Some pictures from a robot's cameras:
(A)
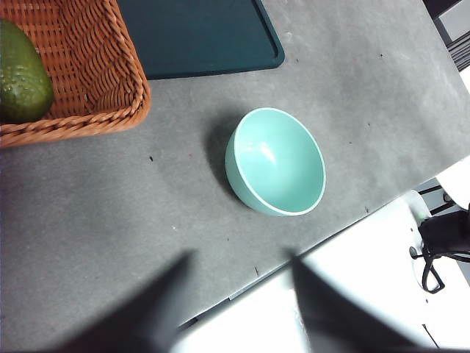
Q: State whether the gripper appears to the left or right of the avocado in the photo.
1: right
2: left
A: 1
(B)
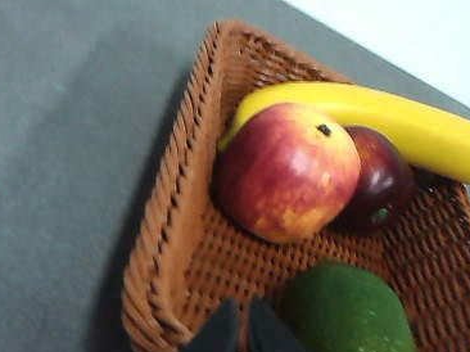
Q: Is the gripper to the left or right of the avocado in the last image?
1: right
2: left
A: 2
